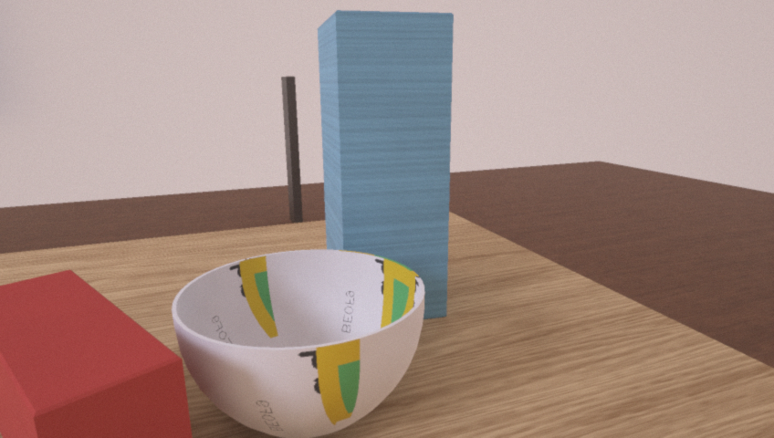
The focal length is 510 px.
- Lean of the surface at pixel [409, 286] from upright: 3°
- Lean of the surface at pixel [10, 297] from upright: 90°
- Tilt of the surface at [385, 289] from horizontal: 80°
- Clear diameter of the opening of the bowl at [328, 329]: 4 inches
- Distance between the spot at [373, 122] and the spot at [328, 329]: 4 inches
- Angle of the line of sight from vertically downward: 75°
